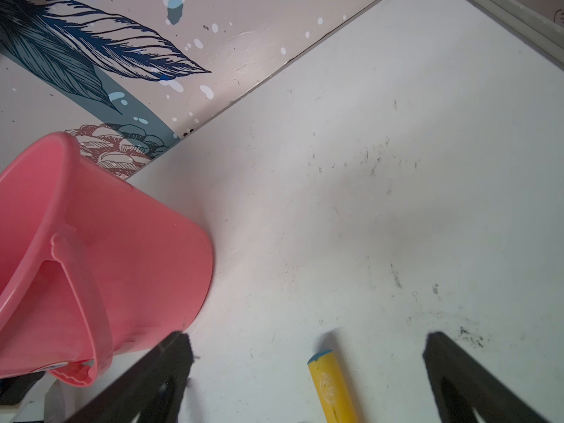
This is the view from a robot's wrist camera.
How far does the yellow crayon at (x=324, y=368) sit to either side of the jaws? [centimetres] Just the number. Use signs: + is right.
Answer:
+1.3
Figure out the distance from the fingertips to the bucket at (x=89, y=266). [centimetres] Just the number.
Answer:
18.1
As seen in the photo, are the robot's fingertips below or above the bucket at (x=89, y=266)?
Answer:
below
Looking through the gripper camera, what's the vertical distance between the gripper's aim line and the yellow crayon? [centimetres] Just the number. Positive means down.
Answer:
+11.7
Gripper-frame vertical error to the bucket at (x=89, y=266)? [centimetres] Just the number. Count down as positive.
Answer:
+2.8
